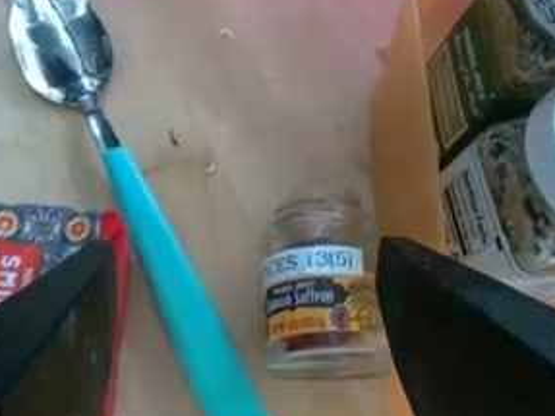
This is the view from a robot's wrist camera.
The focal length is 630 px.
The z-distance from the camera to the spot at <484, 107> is 21cm.
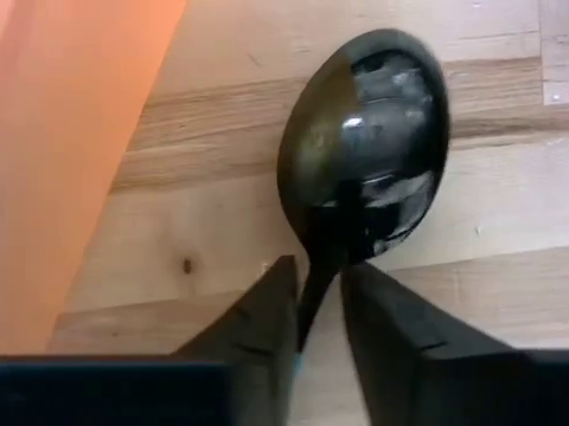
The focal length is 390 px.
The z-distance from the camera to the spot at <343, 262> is 10cm.
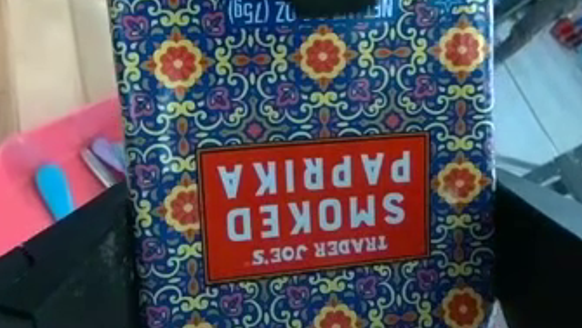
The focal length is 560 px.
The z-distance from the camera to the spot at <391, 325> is 9cm.
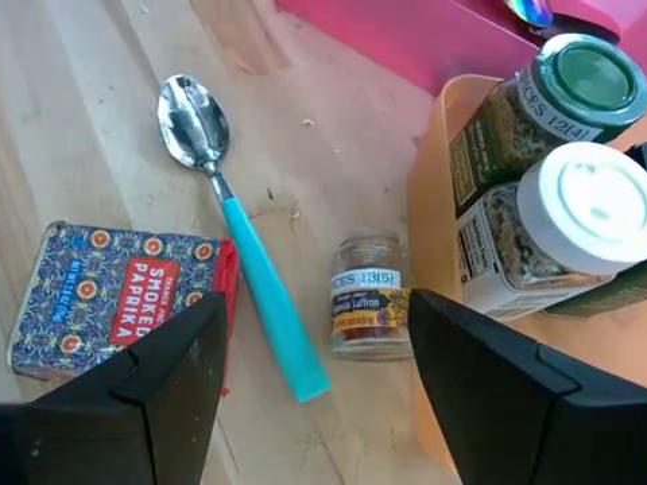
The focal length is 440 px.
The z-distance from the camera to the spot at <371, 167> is 27cm.
